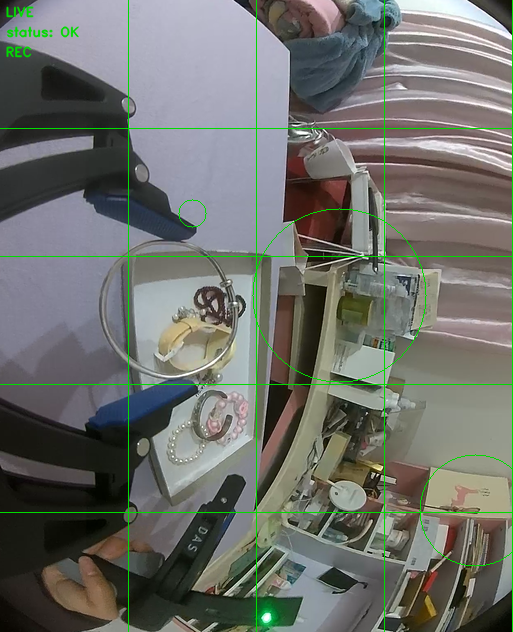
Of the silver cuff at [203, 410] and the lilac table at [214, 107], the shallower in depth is the lilac table.
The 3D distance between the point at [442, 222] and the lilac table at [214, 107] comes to 32.8 inches.
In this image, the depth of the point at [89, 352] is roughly 6.9 inches.
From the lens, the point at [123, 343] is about 7.9 inches away.
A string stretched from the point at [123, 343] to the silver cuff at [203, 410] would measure 5.8 inches.
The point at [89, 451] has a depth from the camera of 2.0 inches.
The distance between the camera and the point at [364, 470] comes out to 36.6 inches.
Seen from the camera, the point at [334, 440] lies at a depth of 34.6 inches.
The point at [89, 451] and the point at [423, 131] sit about 44.1 inches from each other.
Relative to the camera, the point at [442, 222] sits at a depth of 26.0 inches.
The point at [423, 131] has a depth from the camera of 23.1 inches.
